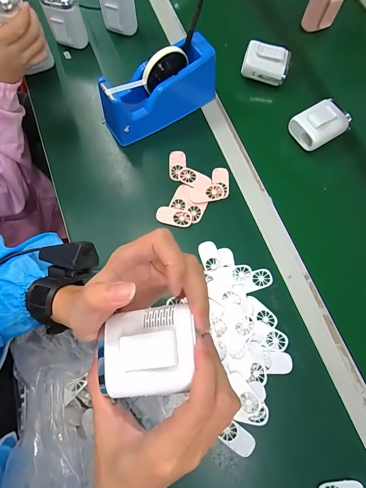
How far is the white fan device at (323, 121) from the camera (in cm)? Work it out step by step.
Edges: (297, 142), (347, 113)
Actual span ≈ 10.2 cm
Span in the image = √((347 - 297)² + (142 - 113)²) = 58 px
Focal length ≈ 290 px
Depth = focal length · actual span / span in the image = 290 · 10.2 / 58 = 51.0 cm
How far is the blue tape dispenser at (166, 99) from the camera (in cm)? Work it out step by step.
Edges: (103, 117), (215, 62)
Actual span ≈ 21.1 cm
Span in the image = √((215 - 103)² + (117 - 62)²) = 125 px
Depth = focal length · actual span / span in the image = 290 · 21.1 / 125 = 49.0 cm
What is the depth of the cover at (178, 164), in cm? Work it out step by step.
Edges: (177, 150), (177, 181)
Actual span ≈ 5.4 cm
Span in the image = 181 - 150 = 31 px
Depth = focal length · actual span / span in the image = 290 · 5.4 / 31 = 50.5 cm
